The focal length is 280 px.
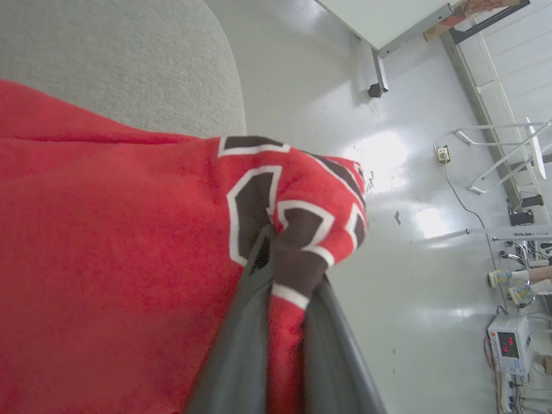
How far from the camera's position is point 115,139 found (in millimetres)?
137

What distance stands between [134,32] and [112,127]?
0.113 m

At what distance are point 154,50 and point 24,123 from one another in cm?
12.4

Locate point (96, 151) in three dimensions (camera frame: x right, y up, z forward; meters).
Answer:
(-0.083, 0.026, 0.130)

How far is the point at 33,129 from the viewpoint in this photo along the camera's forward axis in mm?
123

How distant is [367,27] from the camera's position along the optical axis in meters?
1.047

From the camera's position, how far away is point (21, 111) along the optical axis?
0.123m

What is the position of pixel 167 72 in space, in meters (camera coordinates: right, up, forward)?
(-0.083, 0.104, 0.217)

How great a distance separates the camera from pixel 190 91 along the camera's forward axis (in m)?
0.228

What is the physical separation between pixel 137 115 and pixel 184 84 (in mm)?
56

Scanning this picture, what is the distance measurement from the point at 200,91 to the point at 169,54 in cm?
3.5

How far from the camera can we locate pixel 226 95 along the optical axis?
0.261 m

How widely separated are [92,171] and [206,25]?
22.9 cm

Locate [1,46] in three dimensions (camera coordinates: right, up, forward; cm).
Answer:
(-14.5, 8.5, 14.1)

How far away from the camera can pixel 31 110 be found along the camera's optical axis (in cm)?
12.5

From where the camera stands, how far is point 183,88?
0.224m

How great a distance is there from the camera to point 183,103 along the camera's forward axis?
0.220 m
